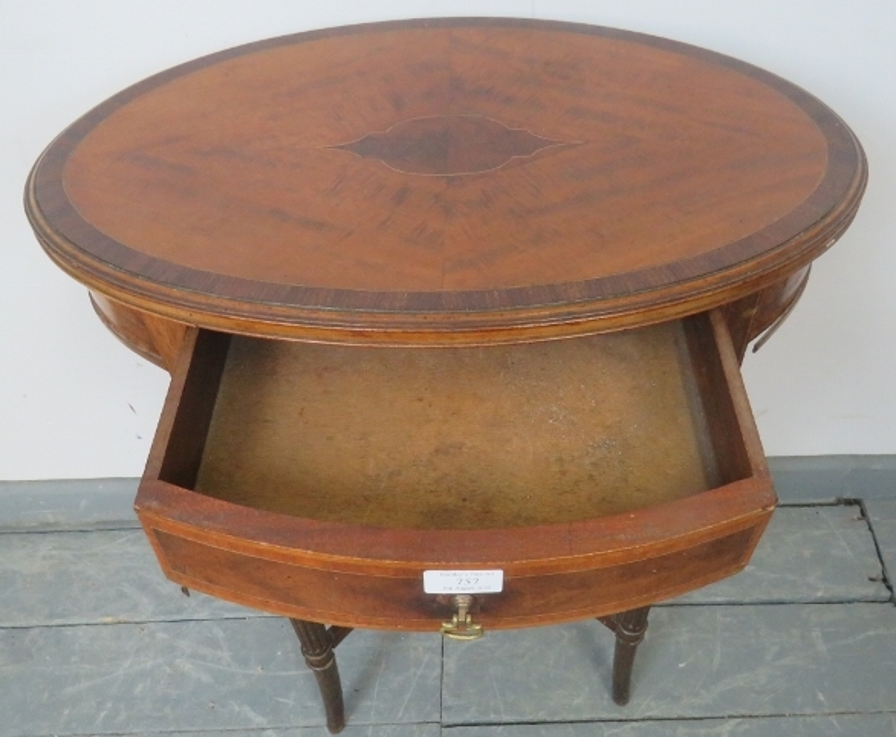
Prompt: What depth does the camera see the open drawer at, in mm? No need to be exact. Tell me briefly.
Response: 863 mm.

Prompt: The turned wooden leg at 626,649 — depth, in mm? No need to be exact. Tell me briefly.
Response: 1089 mm, roughly.

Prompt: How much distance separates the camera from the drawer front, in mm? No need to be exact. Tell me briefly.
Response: 774 mm or so.

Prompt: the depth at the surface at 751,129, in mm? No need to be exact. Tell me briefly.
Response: That's 896 mm.

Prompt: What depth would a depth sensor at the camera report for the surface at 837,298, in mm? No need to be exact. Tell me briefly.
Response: It's roughly 1234 mm from the lens.

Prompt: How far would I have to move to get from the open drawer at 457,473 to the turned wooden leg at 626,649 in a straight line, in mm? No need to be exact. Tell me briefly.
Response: ~315 mm

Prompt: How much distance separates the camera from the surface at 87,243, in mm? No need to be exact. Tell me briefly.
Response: About 801 mm from the camera.

